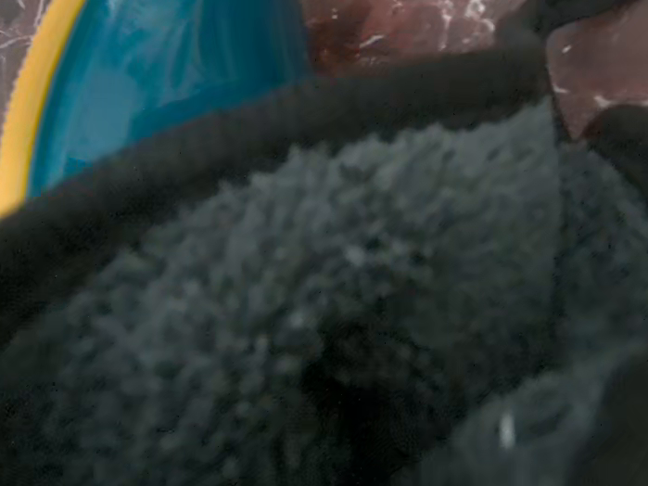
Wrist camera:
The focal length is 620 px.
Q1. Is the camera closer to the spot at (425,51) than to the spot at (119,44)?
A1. Nope.

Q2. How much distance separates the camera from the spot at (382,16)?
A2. That's 0.181 meters.

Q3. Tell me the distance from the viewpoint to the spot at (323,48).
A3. Somewhere near 0.194 meters.

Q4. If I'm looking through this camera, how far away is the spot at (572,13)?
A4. Roughly 0.148 meters.

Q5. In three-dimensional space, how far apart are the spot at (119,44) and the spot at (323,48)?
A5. Roughly 0.076 meters in a straight line.

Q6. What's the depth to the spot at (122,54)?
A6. Around 0.134 meters.

